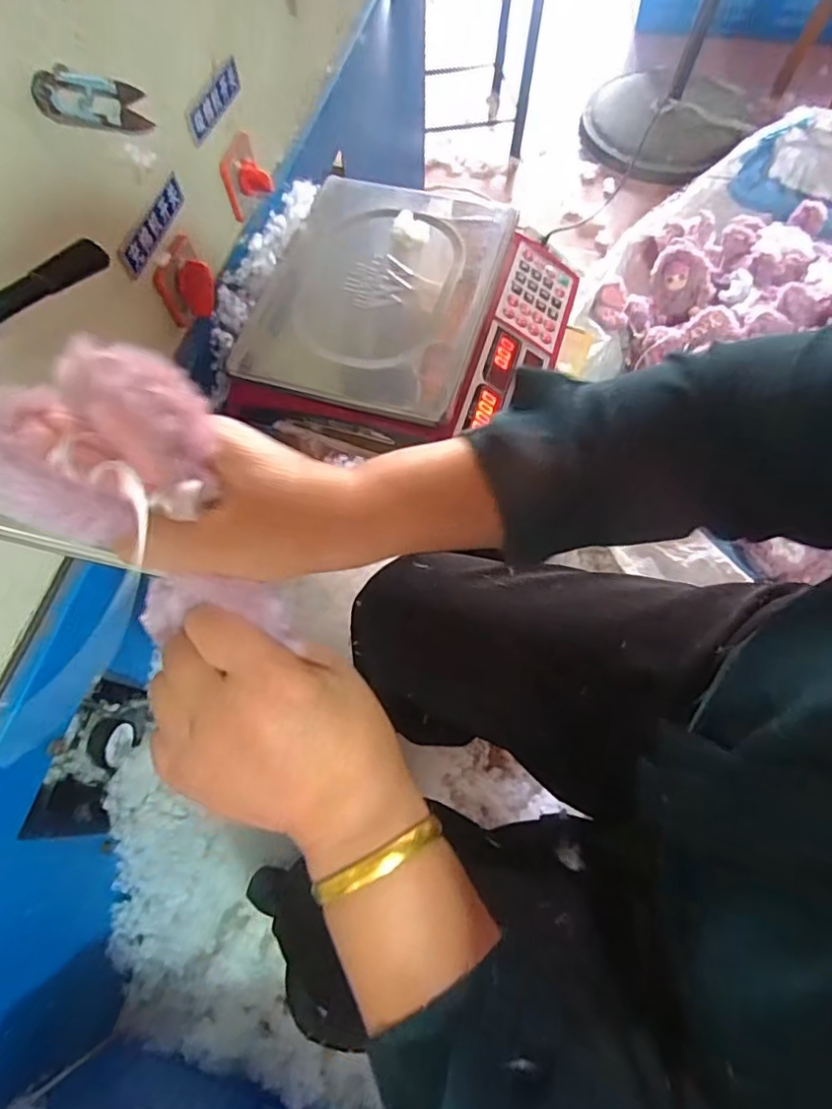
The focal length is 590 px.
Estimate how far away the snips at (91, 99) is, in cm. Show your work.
Opposite edges: (30, 91), (154, 123)
Real size ≈ 8.8 cm
Size in the image = √((154 − 30)² + (123 − 91)²) = 128 px
Depth = focal length × real size / size in the image = 590 × 8.8 / 128 = 40.6 cm
